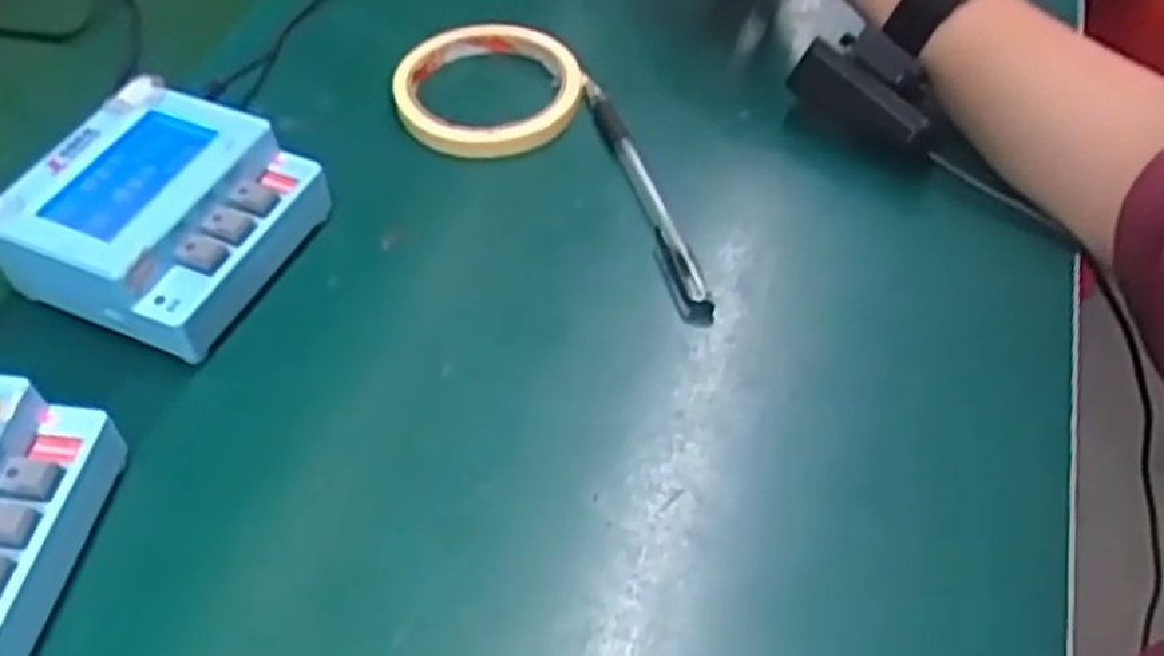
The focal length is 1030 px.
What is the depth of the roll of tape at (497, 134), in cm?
52.1
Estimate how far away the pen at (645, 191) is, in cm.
47.5
